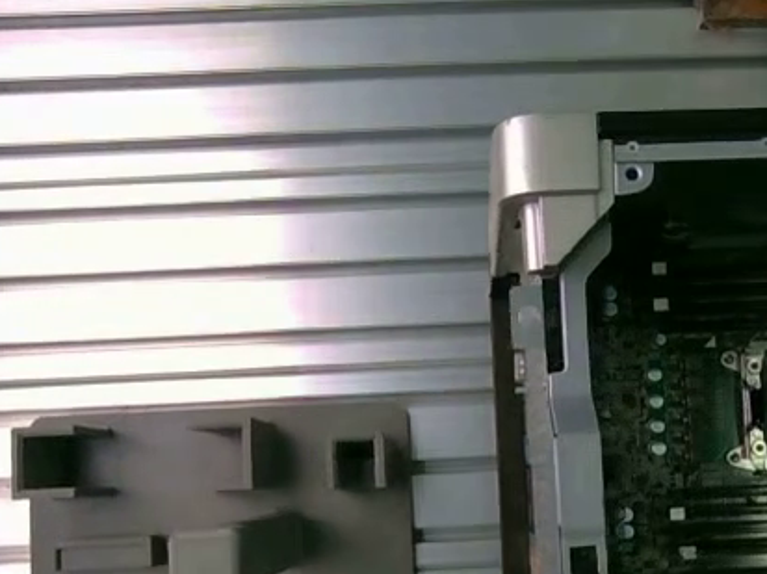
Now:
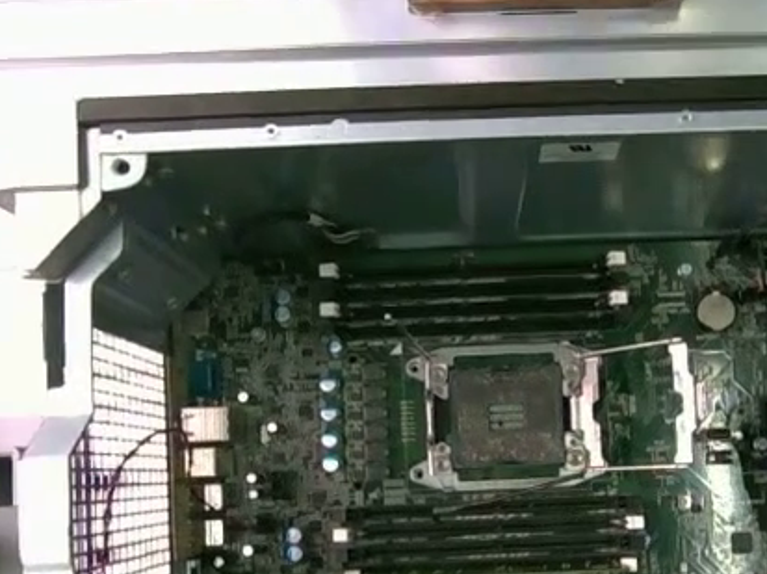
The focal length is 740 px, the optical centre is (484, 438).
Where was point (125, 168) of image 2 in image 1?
[633, 175]
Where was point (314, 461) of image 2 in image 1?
[638, 445]
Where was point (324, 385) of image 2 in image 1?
[651, 375]
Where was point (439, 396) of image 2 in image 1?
[752, 386]
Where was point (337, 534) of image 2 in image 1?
[673, 513]
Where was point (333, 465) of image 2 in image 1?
[661, 449]
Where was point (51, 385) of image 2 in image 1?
[550, 369]
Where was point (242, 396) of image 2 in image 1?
hidden
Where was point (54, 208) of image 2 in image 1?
[572, 210]
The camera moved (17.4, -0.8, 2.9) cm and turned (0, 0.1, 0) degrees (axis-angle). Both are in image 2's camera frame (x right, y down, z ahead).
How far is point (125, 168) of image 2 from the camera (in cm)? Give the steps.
Match in image 1: (633, 175)
Lens distortion: small
Corrected for the turn = (633, 175) rotated by (0, -0.1, 0) degrees = (632, 175)
Shift in x = 632 − 125 = 507 px
Pixels from centre = 632 − 484 = 148 px
Depth = (focal length × move right − pixels from centre × move ahead) ÷ shift = (740 × 17.4 − 148 × 2.9) ÷ 507 = (12876 − 429.2) ÷ 507 = 12446.8 ÷ 507 = 24.5 cm
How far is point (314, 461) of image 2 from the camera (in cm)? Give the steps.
Match in image 1: (638, 445)
Lens distortion: small
Corrected for the turn = (638, 445) rotated by (0, -0.1, 0) degrees = (637, 445)
Shift in x = 637 − 314 = 323 px
Pixels from centre = 637 − 484 = 153 px
Depth = (focal length × move right − pixels from centre × move ahead) ÷ shift = (740 × 17.4 − 153 × 2.9) ÷ 323 = (12876 − 443.7) ÷ 323 = 12432.3 ÷ 323 = 38.5 cm
